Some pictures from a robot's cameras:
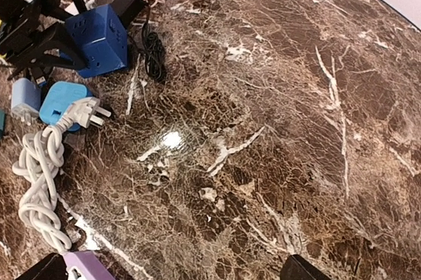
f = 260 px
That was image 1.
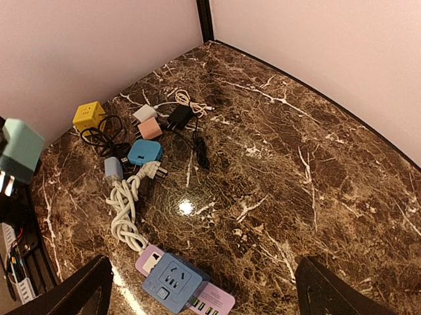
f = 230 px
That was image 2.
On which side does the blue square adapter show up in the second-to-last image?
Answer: left
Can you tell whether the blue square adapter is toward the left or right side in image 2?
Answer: left
